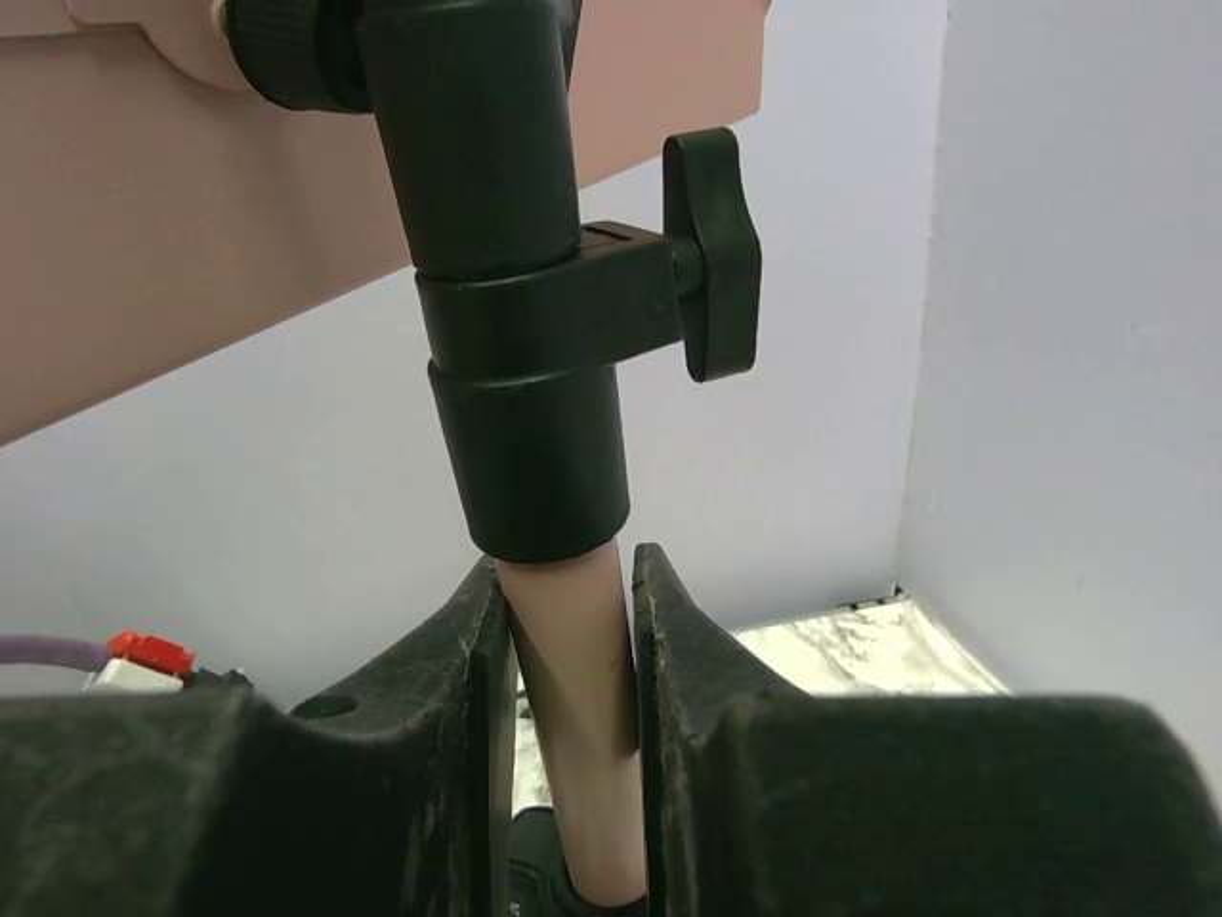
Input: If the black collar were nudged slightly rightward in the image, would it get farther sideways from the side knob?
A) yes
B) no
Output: B
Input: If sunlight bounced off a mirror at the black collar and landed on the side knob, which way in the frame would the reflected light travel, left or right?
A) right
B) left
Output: A
